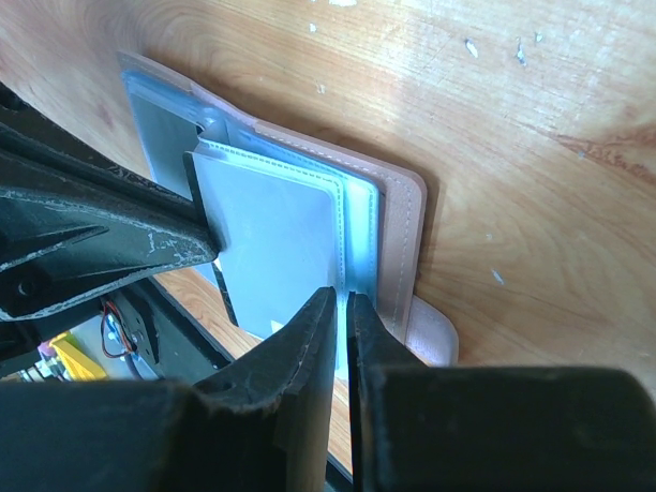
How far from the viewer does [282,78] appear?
14.0 centimetres

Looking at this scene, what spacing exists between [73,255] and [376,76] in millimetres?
126

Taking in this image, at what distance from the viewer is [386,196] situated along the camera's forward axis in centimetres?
12.3

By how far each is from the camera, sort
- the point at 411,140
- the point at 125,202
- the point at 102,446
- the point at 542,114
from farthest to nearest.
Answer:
the point at 125,202 → the point at 411,140 → the point at 542,114 → the point at 102,446

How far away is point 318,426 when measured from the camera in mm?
109

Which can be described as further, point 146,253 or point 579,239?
point 146,253

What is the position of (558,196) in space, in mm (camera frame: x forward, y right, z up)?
(93, 48, 10)

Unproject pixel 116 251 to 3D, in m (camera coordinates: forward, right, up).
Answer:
(0.167, -0.074, -0.002)

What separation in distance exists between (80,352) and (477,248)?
75.4cm

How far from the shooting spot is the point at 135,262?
0.17 metres

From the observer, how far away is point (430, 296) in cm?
13.4

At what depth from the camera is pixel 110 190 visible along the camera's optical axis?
0.16m

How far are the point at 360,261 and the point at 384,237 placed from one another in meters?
0.01

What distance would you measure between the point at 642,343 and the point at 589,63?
5.9 centimetres

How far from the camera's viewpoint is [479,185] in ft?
0.35

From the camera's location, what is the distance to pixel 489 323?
0.12 m

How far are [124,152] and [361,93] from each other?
0.621ft

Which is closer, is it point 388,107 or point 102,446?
point 102,446

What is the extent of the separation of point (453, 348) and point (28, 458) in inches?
4.63

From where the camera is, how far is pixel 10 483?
0.03 m

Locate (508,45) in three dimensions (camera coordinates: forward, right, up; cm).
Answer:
(8.7, 3.6, 3.9)

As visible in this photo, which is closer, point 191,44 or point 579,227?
point 579,227

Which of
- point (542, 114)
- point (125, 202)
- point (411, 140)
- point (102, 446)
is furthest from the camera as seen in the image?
point (125, 202)
